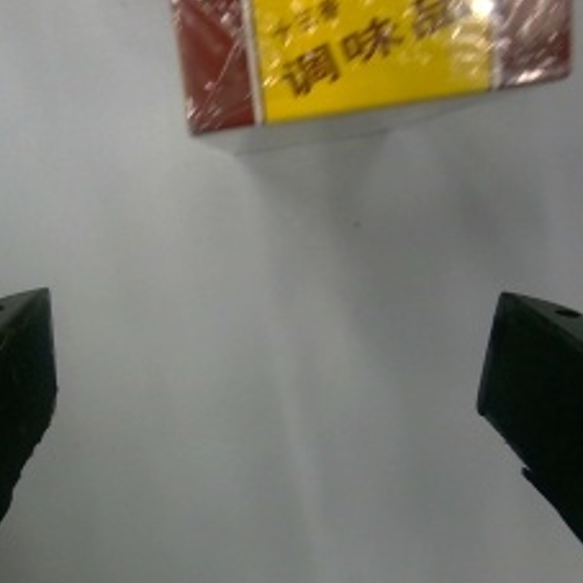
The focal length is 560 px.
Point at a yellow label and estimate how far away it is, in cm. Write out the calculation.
Position in the image: (363, 47)
Edge pixels: (260, 56), (491, 56)
Size in the image = 491 - 260 = 231 px
Real size ≈ 3.5 cm
Depth = focal length * real size / size in the image = 560 * 3.5 / 231 = 8.5 cm
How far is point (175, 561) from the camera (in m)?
0.25
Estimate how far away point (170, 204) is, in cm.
21.4
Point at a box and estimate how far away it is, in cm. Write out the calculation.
Position in the image: (299, 57)
Edge pixels: (183, 62), (568, 62)
Size in the image = 568 - 183 = 385 px
Real size ≈ 5.8 cm
Depth = focal length * real size / size in the image = 560 * 5.8 / 385 = 8.4 cm
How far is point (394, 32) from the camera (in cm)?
8.4
